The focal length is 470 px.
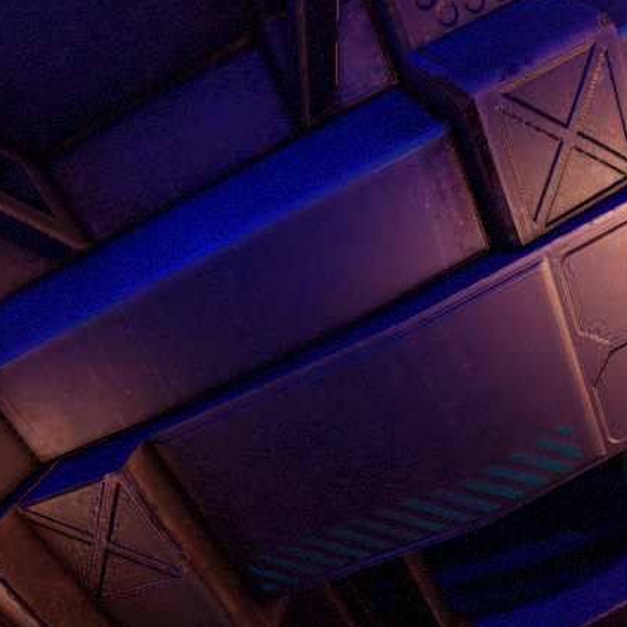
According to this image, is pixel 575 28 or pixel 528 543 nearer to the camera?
pixel 575 28

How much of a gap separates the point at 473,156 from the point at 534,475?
859 millimetres

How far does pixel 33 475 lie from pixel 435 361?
120cm

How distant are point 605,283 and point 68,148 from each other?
1.43 m

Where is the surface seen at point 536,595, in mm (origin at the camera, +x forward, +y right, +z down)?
(2347, 1173, 1490)

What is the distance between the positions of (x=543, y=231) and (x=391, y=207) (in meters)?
0.39

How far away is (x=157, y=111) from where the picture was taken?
130 centimetres

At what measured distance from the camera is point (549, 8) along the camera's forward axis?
1.32m

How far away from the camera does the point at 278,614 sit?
4.72ft

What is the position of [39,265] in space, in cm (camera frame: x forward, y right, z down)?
(139, -80, -13)

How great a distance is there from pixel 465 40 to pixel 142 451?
4.33ft

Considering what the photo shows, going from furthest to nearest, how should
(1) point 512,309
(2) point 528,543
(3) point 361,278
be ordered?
(2) point 528,543
(3) point 361,278
(1) point 512,309

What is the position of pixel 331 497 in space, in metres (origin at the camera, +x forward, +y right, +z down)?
(1.26, 0.05, 0.52)

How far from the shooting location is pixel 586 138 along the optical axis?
127 cm

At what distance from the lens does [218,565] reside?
1263 millimetres

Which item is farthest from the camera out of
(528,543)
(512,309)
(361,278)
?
(528,543)

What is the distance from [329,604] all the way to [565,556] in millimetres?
1301

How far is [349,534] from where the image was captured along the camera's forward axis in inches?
50.8

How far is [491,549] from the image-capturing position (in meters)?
2.27

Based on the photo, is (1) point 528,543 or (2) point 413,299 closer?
(2) point 413,299

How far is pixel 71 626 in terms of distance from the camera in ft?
3.80

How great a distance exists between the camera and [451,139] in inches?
50.0
